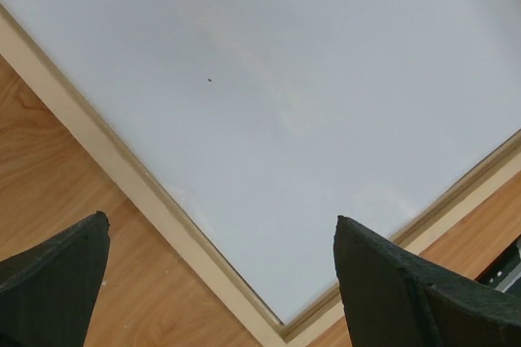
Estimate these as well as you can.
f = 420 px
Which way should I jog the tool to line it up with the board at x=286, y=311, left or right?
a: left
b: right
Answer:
b: right
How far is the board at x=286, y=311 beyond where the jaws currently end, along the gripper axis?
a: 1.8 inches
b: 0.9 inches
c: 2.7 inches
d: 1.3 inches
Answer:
a: 1.8 inches
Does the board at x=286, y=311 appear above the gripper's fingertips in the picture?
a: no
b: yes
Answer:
a: no
